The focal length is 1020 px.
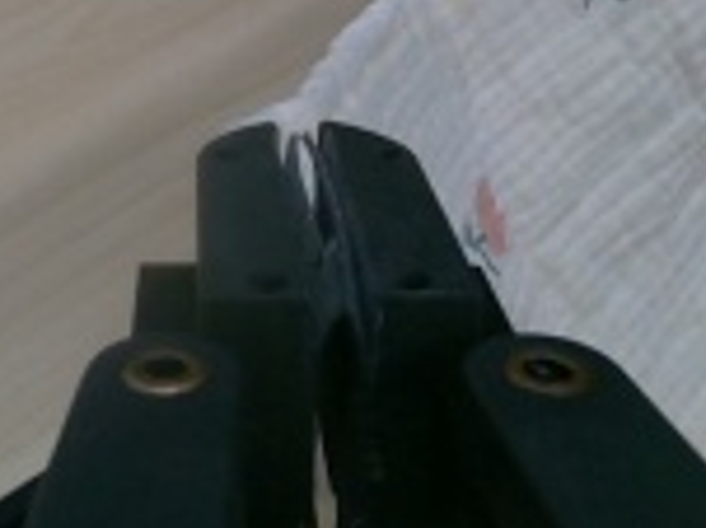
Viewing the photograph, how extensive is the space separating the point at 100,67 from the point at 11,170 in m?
0.053

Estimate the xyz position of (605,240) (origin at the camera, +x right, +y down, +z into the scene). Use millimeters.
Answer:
(56, -6, 244)

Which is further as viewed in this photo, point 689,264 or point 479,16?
point 689,264

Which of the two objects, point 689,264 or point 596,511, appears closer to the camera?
point 596,511

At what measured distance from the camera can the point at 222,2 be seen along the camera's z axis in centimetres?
35.0

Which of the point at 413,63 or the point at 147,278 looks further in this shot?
the point at 413,63

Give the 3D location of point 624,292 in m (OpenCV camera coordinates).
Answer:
(0.062, 0.006, 0.252)

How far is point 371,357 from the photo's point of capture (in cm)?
8.1

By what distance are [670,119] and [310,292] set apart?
0.188 m

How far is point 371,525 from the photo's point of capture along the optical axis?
3.31 inches

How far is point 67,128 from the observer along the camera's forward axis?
11.49 inches

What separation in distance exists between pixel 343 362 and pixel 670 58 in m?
0.182

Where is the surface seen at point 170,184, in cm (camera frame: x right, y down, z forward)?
(-5.3, -2.3, 29.1)

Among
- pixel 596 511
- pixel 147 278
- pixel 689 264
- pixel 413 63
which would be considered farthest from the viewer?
pixel 689 264

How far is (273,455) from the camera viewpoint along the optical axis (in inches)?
3.17

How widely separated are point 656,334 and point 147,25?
184mm

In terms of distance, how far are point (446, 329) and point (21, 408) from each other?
6.94 inches

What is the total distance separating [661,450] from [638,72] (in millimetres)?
184

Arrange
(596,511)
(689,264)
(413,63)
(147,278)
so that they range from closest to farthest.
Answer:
(596,511) → (147,278) → (413,63) → (689,264)

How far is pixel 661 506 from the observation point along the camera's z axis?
0.210ft

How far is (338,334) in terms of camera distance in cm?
8.9

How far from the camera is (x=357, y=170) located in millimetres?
101

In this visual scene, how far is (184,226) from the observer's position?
28.3 centimetres
